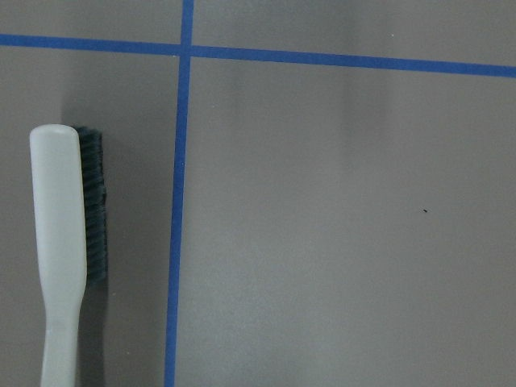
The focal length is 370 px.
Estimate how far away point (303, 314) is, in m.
0.36
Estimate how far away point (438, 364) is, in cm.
36.6
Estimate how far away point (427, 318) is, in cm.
36.3
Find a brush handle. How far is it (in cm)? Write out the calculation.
Pixel: (54, 143)
Opposite edges: (38, 256), (85, 254)
Size in pixels = √((85 - 38)² + (256 - 254)²) = 47 px
Physical size ≈ 3.7 cm
Depth = focal length · physical size / size in pixels = 370 · 3.7 / 47 = 29.1 cm
